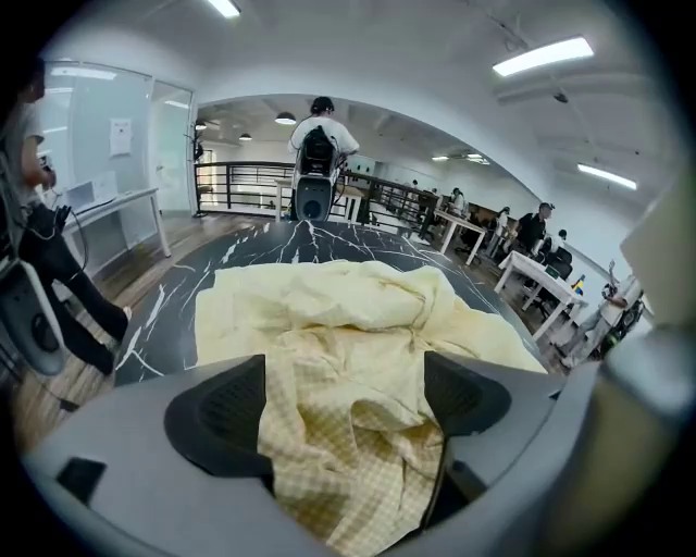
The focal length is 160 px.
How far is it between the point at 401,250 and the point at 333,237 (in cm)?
21.9

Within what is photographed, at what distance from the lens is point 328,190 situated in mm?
1395

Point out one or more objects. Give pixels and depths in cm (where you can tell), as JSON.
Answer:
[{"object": "cloth", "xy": [349, 435]}, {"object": "person", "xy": [339, 133], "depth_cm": 117.7}]

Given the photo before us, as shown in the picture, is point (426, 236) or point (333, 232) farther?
point (426, 236)

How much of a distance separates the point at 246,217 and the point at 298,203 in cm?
211.6

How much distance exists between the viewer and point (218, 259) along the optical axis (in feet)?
0.881

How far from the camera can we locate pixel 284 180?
166.7 cm

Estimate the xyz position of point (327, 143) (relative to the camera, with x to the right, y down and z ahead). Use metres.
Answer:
(-0.164, -1.129, 1.156)

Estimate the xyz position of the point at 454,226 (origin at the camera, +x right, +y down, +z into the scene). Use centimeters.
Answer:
(195.0, -91.4, 262.9)

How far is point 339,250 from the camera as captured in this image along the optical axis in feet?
1.351

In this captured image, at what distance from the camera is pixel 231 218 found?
104.84 inches

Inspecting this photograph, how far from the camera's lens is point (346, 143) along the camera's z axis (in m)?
1.230

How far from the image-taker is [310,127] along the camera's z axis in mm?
1108

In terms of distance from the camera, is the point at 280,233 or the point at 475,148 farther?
the point at 475,148

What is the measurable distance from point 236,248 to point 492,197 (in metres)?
7.753

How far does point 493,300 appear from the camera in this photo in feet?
1.179

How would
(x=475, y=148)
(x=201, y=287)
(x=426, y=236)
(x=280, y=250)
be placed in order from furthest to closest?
(x=426, y=236), (x=475, y=148), (x=280, y=250), (x=201, y=287)

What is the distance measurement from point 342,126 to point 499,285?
2.494m
